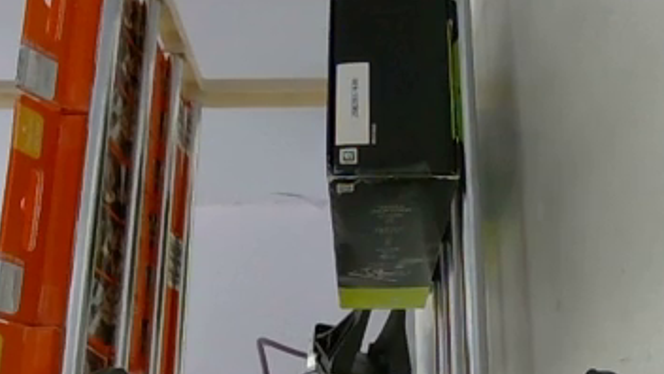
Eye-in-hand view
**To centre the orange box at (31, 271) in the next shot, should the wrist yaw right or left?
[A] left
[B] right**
A

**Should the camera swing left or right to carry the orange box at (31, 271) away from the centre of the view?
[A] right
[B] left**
A

